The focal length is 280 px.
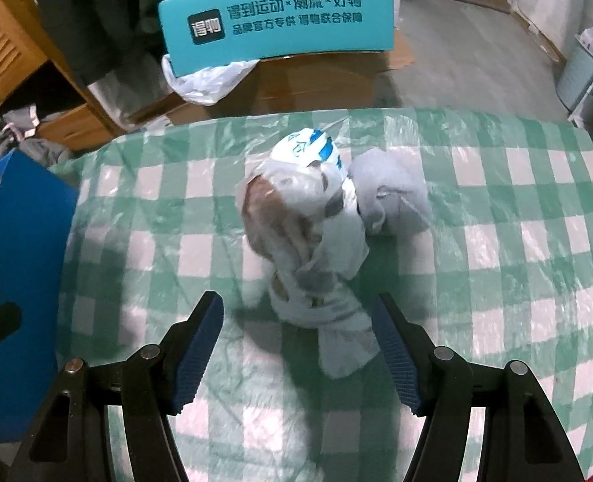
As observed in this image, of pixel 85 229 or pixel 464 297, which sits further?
pixel 85 229

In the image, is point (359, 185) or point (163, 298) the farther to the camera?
point (163, 298)

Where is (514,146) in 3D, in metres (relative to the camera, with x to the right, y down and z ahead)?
(0.204, -0.085, 0.189)

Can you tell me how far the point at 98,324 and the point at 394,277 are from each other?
259 mm

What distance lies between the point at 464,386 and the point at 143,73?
2.803 feet

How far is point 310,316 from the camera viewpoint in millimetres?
157

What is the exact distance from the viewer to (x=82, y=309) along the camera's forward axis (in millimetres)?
203

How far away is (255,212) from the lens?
5.76 inches

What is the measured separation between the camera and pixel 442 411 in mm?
52

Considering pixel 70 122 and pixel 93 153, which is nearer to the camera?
pixel 93 153

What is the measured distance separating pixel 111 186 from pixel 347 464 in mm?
328

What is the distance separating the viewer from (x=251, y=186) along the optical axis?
0.141m

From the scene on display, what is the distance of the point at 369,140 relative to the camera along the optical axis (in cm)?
21.3

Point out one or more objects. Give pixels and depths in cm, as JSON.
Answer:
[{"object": "grey cloth", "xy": [392, 189], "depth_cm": 16.4}, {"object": "green checked table", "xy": [512, 252], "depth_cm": 18.0}]

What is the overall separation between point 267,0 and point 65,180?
0.364 meters

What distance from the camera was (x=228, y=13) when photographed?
11.13 inches

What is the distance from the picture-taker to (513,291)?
173 mm

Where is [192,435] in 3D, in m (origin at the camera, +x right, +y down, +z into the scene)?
(-0.084, 0.160, 0.174)
